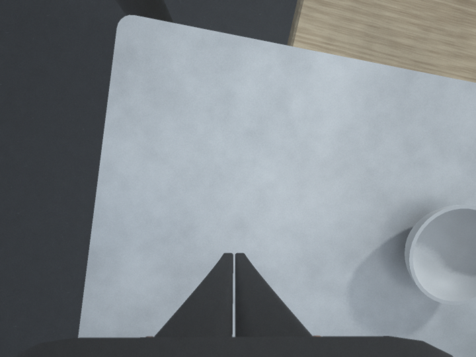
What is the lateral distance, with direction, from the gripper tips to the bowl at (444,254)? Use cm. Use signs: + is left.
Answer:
-18.7
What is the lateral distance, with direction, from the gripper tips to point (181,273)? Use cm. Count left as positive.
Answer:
4.7
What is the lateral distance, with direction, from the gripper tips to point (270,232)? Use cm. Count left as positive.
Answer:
-3.2
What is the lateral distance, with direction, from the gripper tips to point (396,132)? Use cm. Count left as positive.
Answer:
-14.0
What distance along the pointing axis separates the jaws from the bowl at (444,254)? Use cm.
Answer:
6.9
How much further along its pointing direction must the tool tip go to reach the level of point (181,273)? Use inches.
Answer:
2.8
